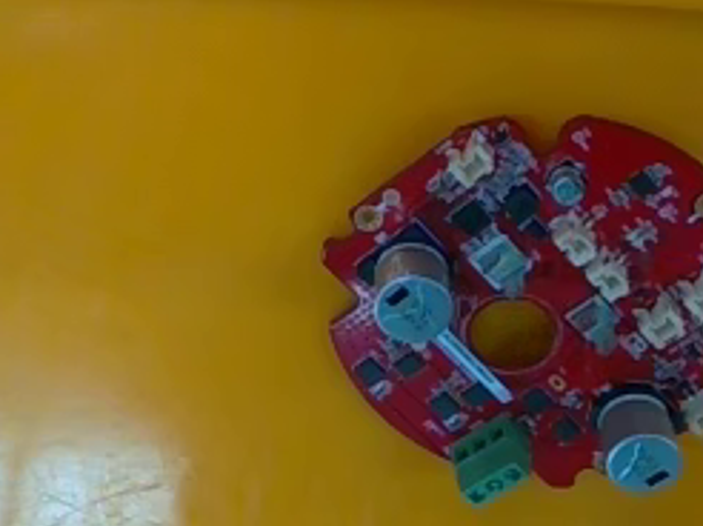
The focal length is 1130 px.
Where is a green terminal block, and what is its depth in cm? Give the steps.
Position in the image: (495, 455)
Edge pixels: (457, 480), (528, 438)
Span in the image = sqrt((528 - 457)**2 + (480 - 438)**2) = 82 px
Physical span ~ 1.9 cm
Distance = focal length * physical span / span in the image = 1130 * 1.9 / 82 = 26.2 cm
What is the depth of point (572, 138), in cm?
22.5
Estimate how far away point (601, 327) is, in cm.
24.1
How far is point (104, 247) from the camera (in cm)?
24.7
